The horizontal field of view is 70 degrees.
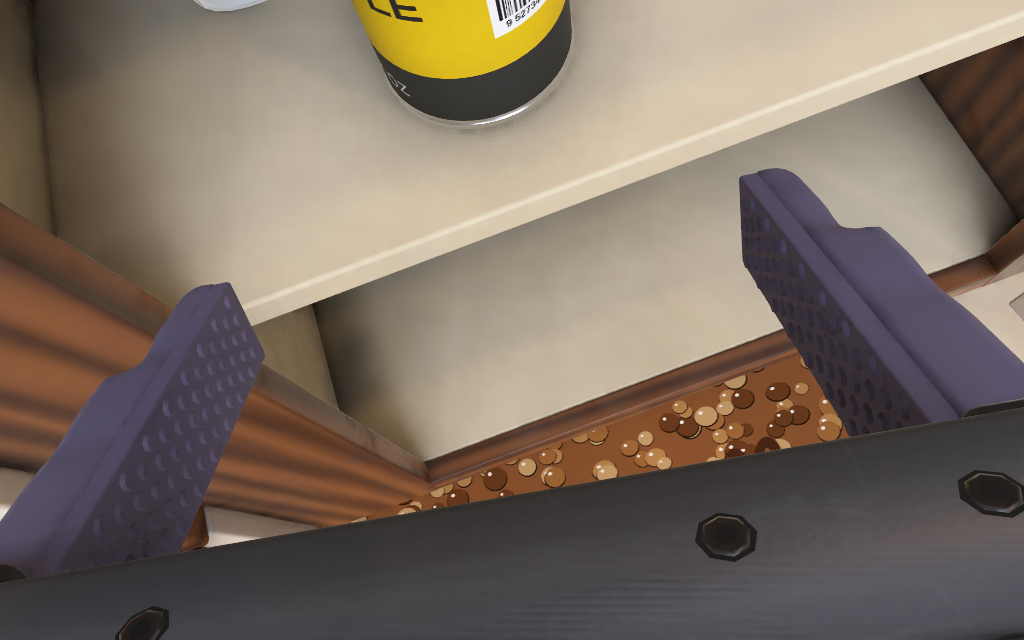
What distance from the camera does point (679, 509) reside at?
0.06 m

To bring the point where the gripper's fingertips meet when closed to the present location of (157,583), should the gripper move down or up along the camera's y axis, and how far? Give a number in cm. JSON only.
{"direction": "down", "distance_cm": 3.5}

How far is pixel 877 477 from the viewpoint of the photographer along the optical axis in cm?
6.0

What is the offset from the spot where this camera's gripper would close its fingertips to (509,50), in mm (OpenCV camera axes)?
(4, -78, 86)

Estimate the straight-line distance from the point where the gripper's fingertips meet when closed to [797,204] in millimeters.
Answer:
62

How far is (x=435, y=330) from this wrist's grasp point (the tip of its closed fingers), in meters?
0.43

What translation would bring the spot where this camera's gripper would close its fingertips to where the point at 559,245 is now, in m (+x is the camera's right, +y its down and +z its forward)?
(0.044, -0.050, 0.439)

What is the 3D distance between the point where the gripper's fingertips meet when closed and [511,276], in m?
0.44

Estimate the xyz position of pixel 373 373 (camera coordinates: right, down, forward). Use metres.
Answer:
(-0.110, 0.042, 0.576)

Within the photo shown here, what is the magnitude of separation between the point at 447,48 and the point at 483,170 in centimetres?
4.8

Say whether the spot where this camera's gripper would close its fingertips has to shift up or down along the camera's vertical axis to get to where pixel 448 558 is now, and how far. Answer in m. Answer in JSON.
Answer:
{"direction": "down", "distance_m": 0.031}

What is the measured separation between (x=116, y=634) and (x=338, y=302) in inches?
21.69

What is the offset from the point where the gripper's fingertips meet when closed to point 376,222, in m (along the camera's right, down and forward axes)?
(-0.044, -0.025, 0.112)

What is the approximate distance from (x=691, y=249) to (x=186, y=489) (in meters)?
0.50

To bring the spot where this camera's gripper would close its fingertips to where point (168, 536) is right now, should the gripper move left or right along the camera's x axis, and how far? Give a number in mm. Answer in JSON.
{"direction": "left", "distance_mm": 48}

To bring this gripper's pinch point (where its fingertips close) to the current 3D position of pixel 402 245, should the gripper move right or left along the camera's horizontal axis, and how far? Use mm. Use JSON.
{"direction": "left", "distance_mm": 34}

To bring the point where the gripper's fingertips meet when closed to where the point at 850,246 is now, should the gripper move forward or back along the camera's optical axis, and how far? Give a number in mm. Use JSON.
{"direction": "back", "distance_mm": 41}

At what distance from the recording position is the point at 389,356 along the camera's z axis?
57.9cm

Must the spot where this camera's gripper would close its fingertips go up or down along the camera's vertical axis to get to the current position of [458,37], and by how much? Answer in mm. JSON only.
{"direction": "up", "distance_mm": 78}

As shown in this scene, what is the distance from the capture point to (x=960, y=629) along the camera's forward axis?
0.159 ft
